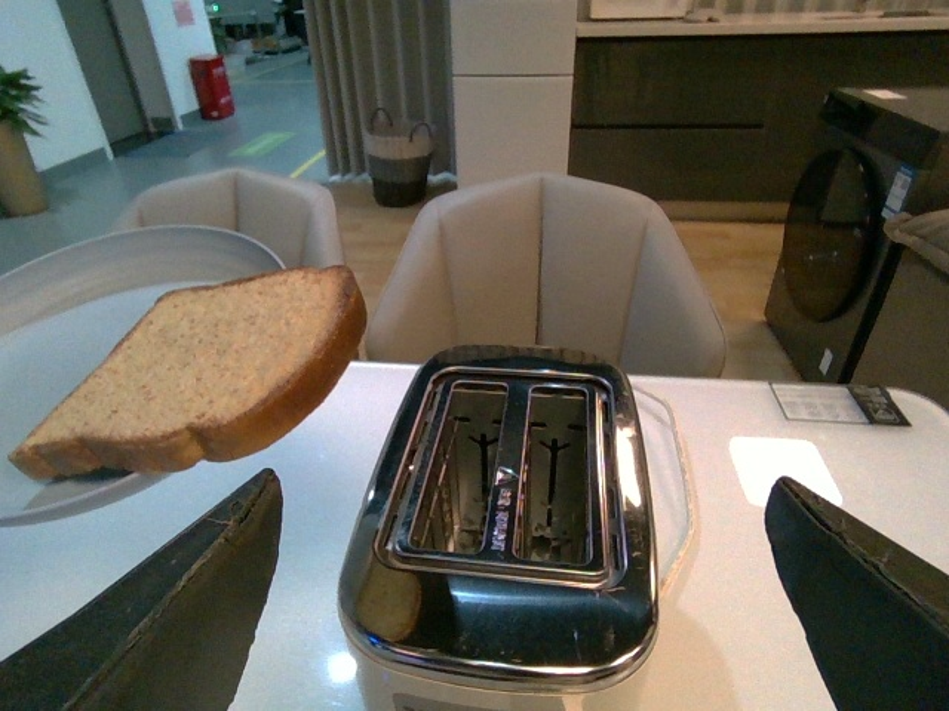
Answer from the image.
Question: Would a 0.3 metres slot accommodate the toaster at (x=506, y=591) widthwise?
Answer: Yes

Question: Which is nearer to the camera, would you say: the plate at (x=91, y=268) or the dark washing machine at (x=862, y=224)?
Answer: Should be the plate.

